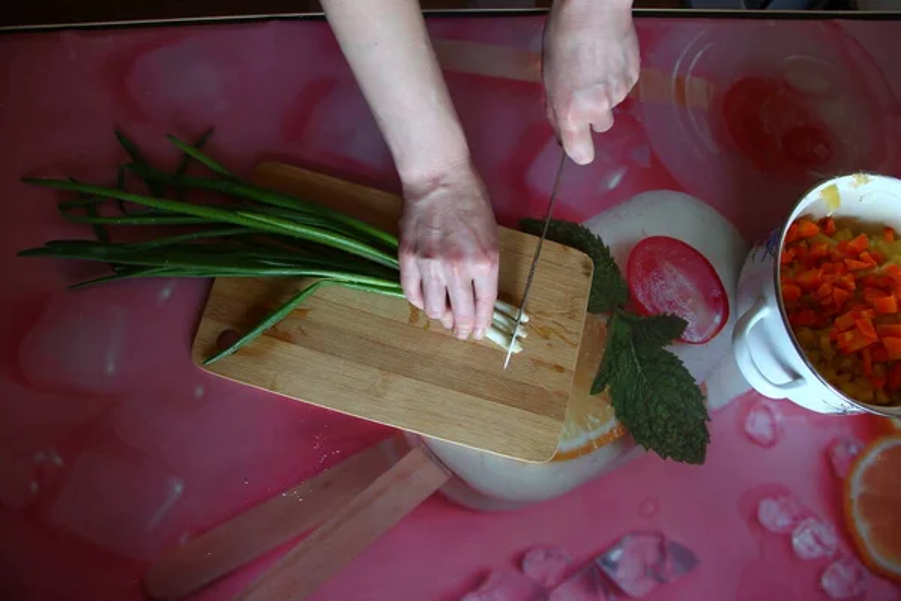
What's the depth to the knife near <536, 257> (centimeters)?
I'd estimate 78.4 cm.
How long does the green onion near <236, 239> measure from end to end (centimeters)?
38.1 cm, roughly.
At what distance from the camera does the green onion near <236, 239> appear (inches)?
About 30.9 in from the camera.
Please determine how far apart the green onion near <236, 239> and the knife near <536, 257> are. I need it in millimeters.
It comes to 228 mm.
